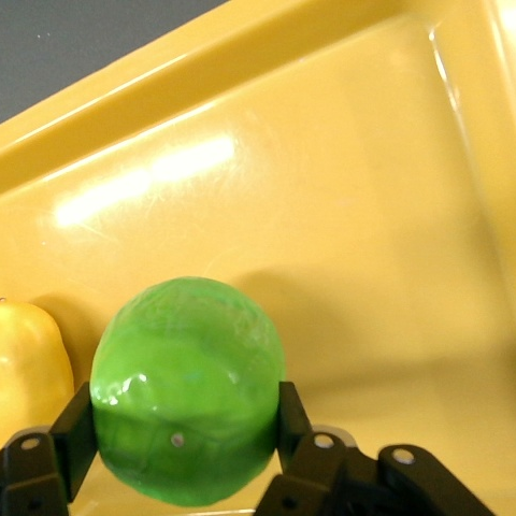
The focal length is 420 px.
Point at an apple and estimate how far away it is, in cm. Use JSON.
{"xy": [186, 403], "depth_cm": 12.6}
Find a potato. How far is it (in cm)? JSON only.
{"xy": [6, 371], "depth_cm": 19.7}
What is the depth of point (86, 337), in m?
0.24
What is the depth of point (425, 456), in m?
0.10
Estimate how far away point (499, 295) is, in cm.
17.4
